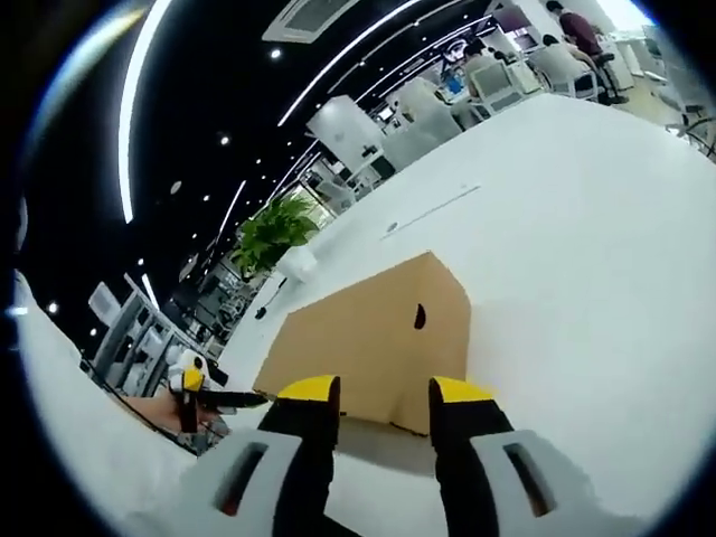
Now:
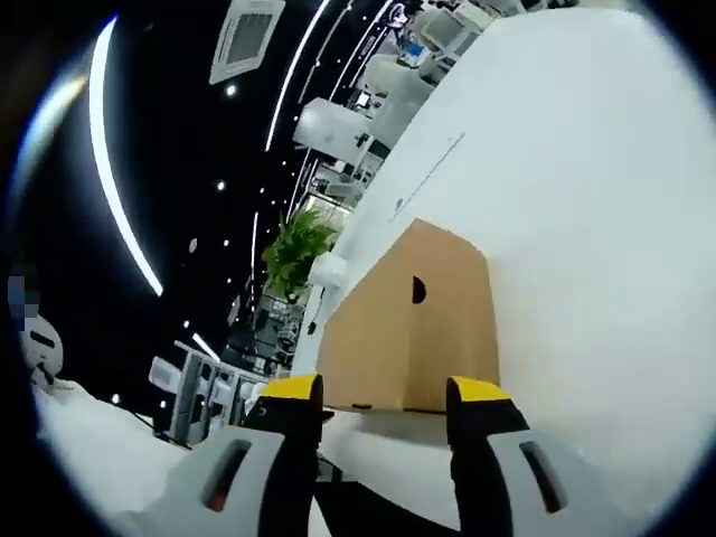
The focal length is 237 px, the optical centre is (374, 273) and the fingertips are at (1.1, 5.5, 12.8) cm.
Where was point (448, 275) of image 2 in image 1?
[443, 311]
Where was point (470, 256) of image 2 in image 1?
[461, 300]
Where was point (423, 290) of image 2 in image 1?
[423, 318]
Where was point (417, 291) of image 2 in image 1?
[419, 318]
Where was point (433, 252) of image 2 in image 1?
[437, 287]
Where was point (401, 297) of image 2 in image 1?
[400, 318]
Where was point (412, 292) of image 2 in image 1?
[415, 317]
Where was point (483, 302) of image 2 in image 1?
[464, 343]
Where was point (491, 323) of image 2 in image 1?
[465, 363]
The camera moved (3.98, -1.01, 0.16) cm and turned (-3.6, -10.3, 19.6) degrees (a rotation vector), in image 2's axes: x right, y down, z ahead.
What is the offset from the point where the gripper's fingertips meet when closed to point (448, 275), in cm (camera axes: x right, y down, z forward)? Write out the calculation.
Same point in image 1: (443, 311)
Lens distortion: small
Corrected for the turn = (443, 311) rotated by (3.6, 10.3, -19.6) degrees = (498, 264)
Parallax in x = 498 - 448 = 50 px
Pixels from centre = 498 - 374 = 124 px
Depth = (focal length · move right - pixels from centre · move ahead) / parallax = (237 · 3.98 - 124 · 0.16) / 50 = (943.26 - 19.84) / 50 = 923.42 / 50 = 18.5 cm
Right of the camera = (x - centre x) · depth / focal length = (448 - 374) · 18.5 / 237 = 5.8 cm
Down from the camera = (y - centre y) · depth / focal length = (275 - 273) · 18.5 / 237 = 0.2 cm
From the fingertips = (right, down, depth) - fingertips = (5.8, 0.2, 18.5) - (1.1, 5.5, 12.8) = (4.7, -5.3, 5.7) cm
If I closed now, would that point be between the fingertips? no
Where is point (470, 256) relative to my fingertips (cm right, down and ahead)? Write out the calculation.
Same point in image 1: (461, 300)
Lens distortion: small
Corrected for the turn = (461, 300) rotated by (3.6, 10.3, -19.6) degrees = (514, 246)
Parallax in x = 514 - 470 = 44 px
Pixels from centre = 514 - 374 = 140 px
Depth = (focal length · move right - pixels from centre · move ahead) / parallax = (237 · 3.98 - 140 · 0.16) / 44 = (943.26 - 22.4) / 44 = 920.86 / 44 = 20.9 cm
Right of the camera ≈ 9.0 cm
Down from the camera ≈ -1.6 cm
From the fingertips = (right, down, depth) - fingertips = (9.0, -1.6, 20.9) - (1.1, 5.5, 12.8) = (7.9, -7.1, 8.1) cm
If I closed now, would that point be between the fingertips? no
